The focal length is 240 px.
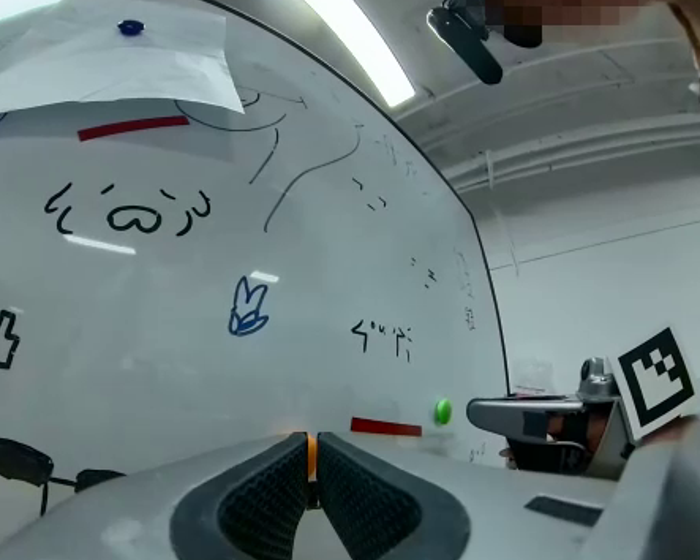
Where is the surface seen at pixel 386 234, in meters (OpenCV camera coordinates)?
(0.043, -0.053, 0.285)

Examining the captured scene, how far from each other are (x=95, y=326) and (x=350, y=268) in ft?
0.610

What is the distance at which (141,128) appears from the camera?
11.5 centimetres

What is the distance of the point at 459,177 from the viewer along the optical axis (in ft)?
6.785

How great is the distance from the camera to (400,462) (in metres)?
0.072

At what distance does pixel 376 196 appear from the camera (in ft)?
0.999

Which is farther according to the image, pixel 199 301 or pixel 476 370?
pixel 476 370

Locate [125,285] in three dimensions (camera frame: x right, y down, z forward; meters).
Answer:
(-0.108, -0.001, 0.086)

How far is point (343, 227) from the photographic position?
0.230m

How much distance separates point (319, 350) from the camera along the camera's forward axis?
0.521 ft

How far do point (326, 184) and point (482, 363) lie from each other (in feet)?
1.350

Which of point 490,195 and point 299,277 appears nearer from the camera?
point 299,277

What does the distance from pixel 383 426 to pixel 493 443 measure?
378 mm

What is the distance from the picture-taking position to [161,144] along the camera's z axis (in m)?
0.123

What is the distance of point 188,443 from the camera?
8.0cm

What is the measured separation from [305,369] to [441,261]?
32.2 cm

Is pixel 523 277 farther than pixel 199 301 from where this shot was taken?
Yes

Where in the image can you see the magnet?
(312,456)
